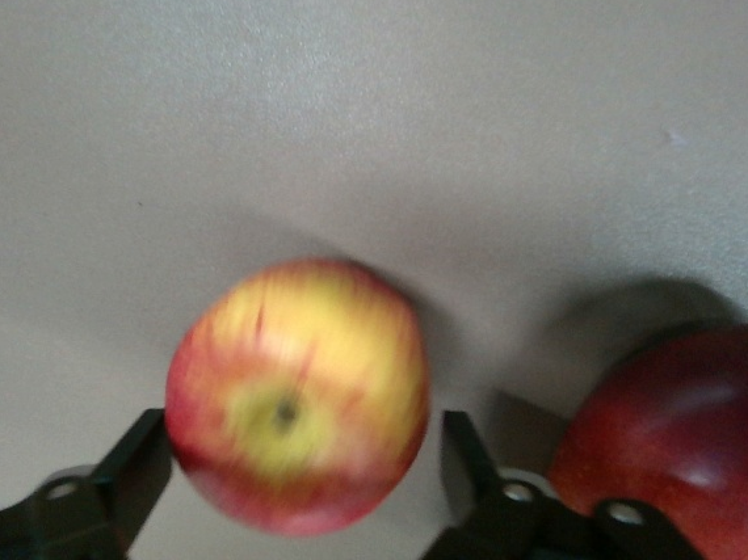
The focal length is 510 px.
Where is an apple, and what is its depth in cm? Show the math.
Location: (297, 415)
Endpoints: (205, 312), (399, 479)
Apparent span = sqrt((399 - 205)^2 + (479 - 312)^2) = 256 px
Real span ≈ 6.7 cm
Distance from the camera = focal length * real span / apparent span = 510 * 6.7 / 256 = 13.3 cm
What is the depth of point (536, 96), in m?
0.16
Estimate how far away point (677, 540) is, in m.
0.09
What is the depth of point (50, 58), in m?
0.19
